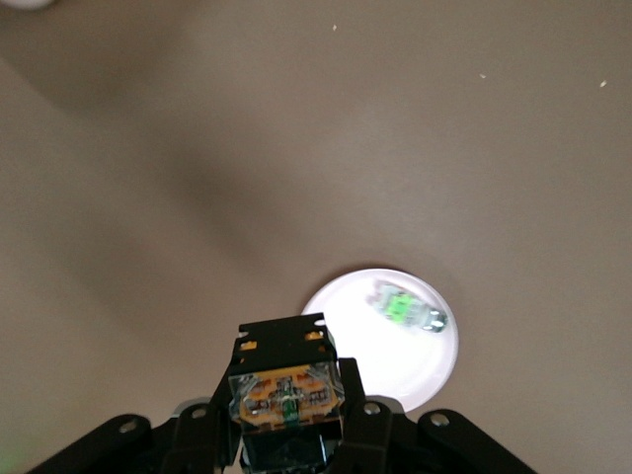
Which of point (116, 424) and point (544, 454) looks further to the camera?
point (544, 454)

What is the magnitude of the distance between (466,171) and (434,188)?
0.132 ft

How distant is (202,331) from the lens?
463 mm

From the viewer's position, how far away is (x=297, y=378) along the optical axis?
0.119 m

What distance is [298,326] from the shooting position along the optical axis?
0.145 m

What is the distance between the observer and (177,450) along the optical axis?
3.62 inches

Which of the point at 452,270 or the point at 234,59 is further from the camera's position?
the point at 452,270

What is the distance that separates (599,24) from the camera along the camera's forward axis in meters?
0.399

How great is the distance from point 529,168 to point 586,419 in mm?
321

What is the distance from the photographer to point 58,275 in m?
0.456

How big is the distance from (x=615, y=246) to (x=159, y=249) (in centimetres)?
52.9

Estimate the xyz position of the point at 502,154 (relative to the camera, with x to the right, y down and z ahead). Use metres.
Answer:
(0.204, -0.093, 0.422)

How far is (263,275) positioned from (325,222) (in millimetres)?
96

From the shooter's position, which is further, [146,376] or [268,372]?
[146,376]

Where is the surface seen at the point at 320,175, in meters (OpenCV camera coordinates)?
(0.002, -0.071, 0.431)

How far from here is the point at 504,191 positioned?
0.429 m

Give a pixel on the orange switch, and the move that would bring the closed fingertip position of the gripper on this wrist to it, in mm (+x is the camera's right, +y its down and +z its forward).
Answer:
[286, 393], offset (1, -12, -46)

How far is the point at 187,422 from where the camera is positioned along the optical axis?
0.111 meters
